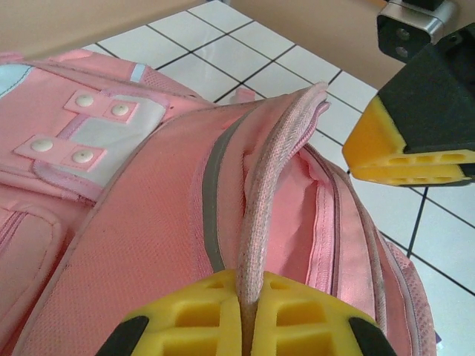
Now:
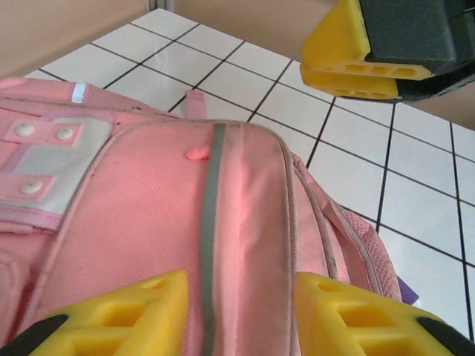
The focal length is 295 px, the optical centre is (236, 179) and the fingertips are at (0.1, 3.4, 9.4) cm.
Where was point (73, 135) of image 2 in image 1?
[127, 113]
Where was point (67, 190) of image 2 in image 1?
[114, 165]
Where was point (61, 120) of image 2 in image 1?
[119, 97]
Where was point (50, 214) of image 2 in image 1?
[95, 186]
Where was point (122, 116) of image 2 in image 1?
[177, 101]
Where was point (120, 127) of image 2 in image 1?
[173, 111]
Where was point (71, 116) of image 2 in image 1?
[129, 94]
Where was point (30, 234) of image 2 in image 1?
[75, 202]
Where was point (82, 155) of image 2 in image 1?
[133, 134]
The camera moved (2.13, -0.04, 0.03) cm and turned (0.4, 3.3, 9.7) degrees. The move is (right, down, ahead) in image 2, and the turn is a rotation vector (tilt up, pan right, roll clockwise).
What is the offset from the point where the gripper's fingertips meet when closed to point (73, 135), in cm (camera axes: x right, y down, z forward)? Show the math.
In image 1: (127, 113)
Lens distortion: small
Corrected for the turn = (127, 113) rotated by (-0.4, -3.3, -9.7) degrees = (98, 135)
Parallax in x = 98 - 73 = 25 px
Pixels from centre = 98 - 236 = -138 px
Depth = (focal length · move right - pixels from centre · move ahead) / parallax = (295 · 2.13 - (-138) · 0.03) / 25 = (628.35 - (-4.14)) / 25 = 632.49 / 25 = 25.3 cm
Right of the camera ≈ -14.2 cm
Down from the camera ≈ -3.9 cm
From the fingertips = (right, down, depth) - fingertips = (-14.2, -3.9, 25.3) - (0.1, 3.4, 9.4) = (-14.3, -7.3, 15.9) cm
Between the fingers? no
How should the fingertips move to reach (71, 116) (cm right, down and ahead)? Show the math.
In image 1: (129, 94)
Lens distortion: small, but the shift is too small to rely on once the turn is undone
Estimated depth ≈ 26.5 cm
Right of the camera ≈ -15.0 cm
Down from the camera ≈ -5.7 cm
From the fingertips = (right, down, depth) - fingertips = (-15.0, -5.7, 26.5) - (0.1, 3.4, 9.4) = (-15.1, -9.1, 17.1) cm
Between the fingers? no
